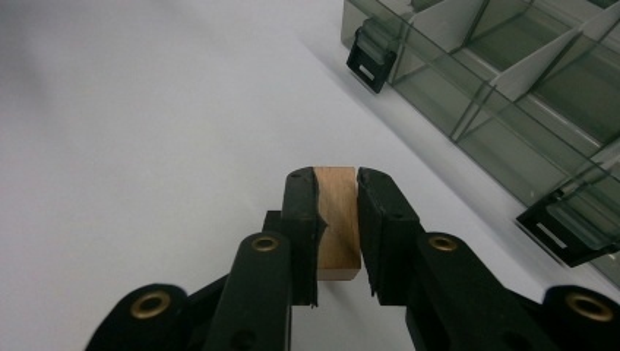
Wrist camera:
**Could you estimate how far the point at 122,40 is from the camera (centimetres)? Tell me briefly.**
It's roughly 20.1 centimeters from the lens.

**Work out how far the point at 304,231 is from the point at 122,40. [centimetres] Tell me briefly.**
The distance is about 20.1 centimeters.

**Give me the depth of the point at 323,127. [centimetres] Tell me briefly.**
About 16.8 centimeters from the camera.

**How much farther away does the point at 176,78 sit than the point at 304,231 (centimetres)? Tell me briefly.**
Approximately 11.4 centimeters.

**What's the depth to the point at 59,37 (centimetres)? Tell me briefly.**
I'd estimate 20.1 centimeters.

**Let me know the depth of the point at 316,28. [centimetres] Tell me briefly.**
It's about 21.0 centimeters away.

